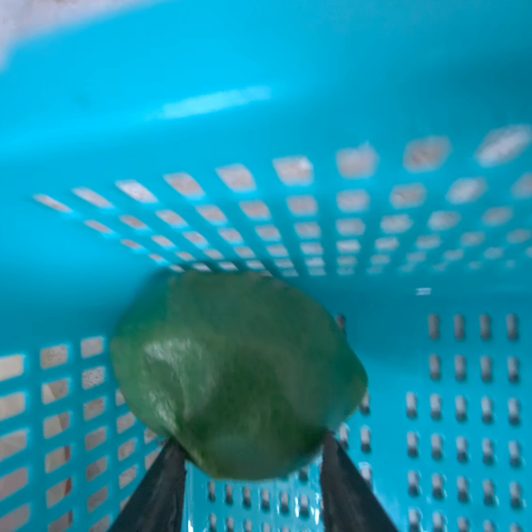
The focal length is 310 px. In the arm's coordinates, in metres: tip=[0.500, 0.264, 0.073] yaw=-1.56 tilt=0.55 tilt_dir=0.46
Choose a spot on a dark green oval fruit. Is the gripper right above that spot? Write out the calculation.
Dark green oval fruit: at (239, 370)
Spot straight below the gripper: (260, 446)
Offset right in the picture ≈ -0.004 m
Offset up in the picture ≈ 0.023 m
Picture right, in the arm's axes = (cos(yaw), sin(yaw)) = (cos(-1.56), sin(-1.56)) = (0.011, -1.000)
Picture up, in the arm's axes = (-sin(yaw), cos(yaw)) = (1.000, 0.011)
Move = offset right · picture right + offset up · picture up = -0.004 · (0.011, -1.000) + 0.023 · (1.000, 0.011) = (0.023, 0.004) m
Target = tip + move = (0.500, 0.264) + (0.023, 0.004) = (0.523, 0.268) m
Length of the move = √(0.023² + 0.004²) = 0.023 m
Lined up (within 0.02 m)? 0.023 ≥ 0.02, so no
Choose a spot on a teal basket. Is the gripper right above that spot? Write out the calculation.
Teal basket: at (440, 150)
Spot straight below the gripper: (260, 446)
Offset right in the picture ≈ 0.040 m
Offset up in the picture ≈ 0.067 m
Picture right, in the arm's axes = (cos(yaw), sin(yaw)) = (cos(-1.56), sin(-1.56)) = (0.011, -1.000)
Picture up, in the arm's axes = (-sin(yaw), cos(yaw)) = (1.000, 0.011)
Move = offset right · picture right + offset up · picture up = 0.040 · (0.011, -1.000) + 0.067 · (1.000, 0.011) = (0.067, -0.039) m
Target = tip + move = (0.500, 0.264) + (0.067, -0.039) = (0.567, 0.225) m
Length of the move = √(0.067² + (-0.039)²) = 0.078 m
Lined up (within 0.02 m)? 0.078 ≥ 0.02, so no
